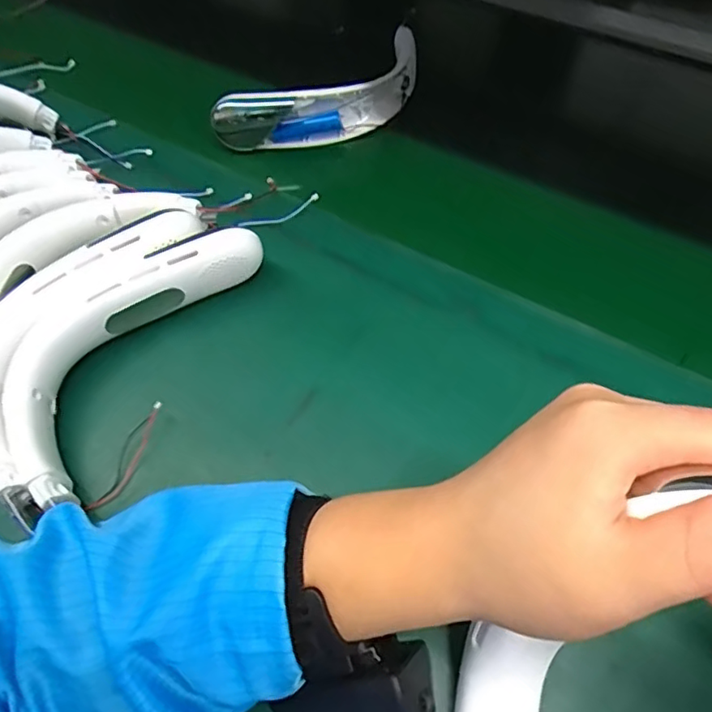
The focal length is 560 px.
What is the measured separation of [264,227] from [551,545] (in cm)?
37.1

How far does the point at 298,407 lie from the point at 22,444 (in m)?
0.174

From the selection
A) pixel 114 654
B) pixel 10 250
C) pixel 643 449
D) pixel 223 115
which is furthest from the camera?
pixel 223 115

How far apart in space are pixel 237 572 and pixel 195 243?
0.840ft

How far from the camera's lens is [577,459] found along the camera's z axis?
0.541 feet

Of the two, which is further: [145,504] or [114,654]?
[145,504]

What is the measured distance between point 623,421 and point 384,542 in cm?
9.2

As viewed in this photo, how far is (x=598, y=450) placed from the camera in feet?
0.535

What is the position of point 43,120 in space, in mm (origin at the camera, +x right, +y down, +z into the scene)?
(-288, -217, 514)

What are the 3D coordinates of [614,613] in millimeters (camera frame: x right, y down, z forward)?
(70, 70, 151)

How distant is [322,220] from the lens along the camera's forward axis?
47.7 centimetres

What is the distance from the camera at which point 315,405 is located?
390 millimetres

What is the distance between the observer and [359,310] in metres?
0.431

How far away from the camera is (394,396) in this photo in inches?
16.00

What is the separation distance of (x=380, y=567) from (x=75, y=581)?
0.435 feet

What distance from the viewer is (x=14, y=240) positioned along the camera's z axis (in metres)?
0.417

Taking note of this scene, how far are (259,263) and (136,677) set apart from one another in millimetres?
299

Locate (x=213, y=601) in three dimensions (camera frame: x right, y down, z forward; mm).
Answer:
(-54, 93, 211)

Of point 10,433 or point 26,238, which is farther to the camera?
point 26,238

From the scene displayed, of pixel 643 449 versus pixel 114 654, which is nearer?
pixel 643 449

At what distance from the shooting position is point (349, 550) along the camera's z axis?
8.19 inches

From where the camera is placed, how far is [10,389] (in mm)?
354

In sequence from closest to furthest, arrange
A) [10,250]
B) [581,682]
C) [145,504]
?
[145,504], [581,682], [10,250]
